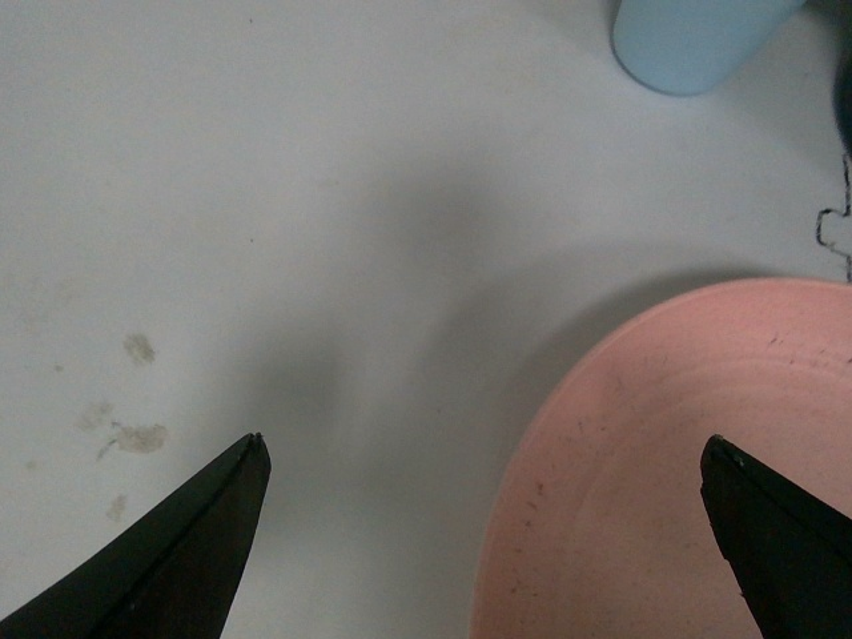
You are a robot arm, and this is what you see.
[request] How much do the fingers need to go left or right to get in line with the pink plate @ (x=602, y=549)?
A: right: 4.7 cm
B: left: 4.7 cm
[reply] A
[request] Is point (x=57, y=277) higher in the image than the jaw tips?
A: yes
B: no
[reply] A
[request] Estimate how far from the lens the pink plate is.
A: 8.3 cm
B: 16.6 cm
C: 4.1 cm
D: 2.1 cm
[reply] B
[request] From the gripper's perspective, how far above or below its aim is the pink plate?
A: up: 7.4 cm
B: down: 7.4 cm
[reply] B
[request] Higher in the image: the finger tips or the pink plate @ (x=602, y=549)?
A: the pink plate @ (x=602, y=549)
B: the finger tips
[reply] B
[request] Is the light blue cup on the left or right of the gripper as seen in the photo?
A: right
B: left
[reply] A
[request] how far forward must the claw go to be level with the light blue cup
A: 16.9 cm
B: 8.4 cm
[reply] A
